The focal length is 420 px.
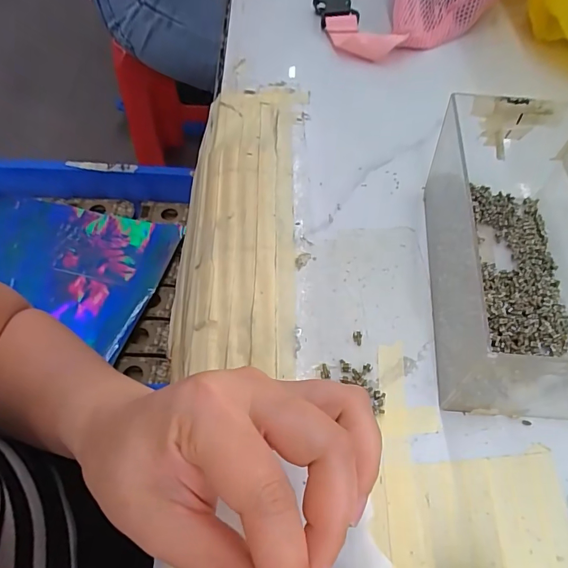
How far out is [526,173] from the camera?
29.0 cm

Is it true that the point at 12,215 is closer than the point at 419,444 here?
No

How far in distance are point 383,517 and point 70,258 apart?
1.993 feet

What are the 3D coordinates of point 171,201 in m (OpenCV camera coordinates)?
(-0.175, -0.122, 0.708)

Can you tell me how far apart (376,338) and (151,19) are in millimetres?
869

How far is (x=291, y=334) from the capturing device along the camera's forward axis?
9.75 inches

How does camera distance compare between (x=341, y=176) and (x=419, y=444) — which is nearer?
(x=419, y=444)

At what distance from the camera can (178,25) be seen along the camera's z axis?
0.870 m

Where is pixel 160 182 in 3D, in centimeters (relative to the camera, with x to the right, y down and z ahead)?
(-18.5, -14.7, 69.2)

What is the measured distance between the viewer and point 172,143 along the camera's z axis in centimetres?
153.9

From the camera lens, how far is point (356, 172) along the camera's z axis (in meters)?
0.329

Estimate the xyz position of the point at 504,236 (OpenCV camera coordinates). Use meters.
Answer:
(0.152, -0.032, 0.283)

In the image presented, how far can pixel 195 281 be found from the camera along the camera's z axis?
27.0 centimetres

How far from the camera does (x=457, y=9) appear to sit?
43.2cm

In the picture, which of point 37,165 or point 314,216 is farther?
point 37,165

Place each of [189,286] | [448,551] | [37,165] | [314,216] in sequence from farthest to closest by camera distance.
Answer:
1. [37,165]
2. [314,216]
3. [189,286]
4. [448,551]

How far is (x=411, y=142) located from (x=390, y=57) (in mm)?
121

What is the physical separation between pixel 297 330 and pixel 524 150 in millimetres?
193

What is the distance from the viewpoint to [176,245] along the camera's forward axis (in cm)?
65.7

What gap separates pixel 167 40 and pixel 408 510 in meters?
0.952

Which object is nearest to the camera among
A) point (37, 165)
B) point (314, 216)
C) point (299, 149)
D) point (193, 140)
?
point (314, 216)

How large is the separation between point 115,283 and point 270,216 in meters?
0.408

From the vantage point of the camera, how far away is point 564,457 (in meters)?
0.197
